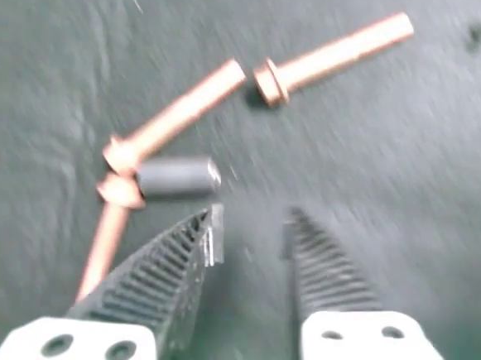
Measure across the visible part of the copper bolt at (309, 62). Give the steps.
Physical size: about 6.8 cm
Edge pixels: (260, 89), (402, 13)
Size in the image = sqrt((402 - 260)^2 + (89 - 13)^2) = 161 px
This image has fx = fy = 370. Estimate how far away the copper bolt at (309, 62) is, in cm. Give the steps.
Distance from the camera = focal length * physical size / size in the image = 370 * 6.8 / 161 = 15.6 cm
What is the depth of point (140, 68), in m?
0.17
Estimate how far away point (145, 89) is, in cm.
17.3
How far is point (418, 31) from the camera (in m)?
0.16
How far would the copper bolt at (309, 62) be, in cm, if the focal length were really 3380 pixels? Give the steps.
Distance from the camera = focal length * physical size / size in the image = 3380 * 6.8 / 161 = 142.8 cm
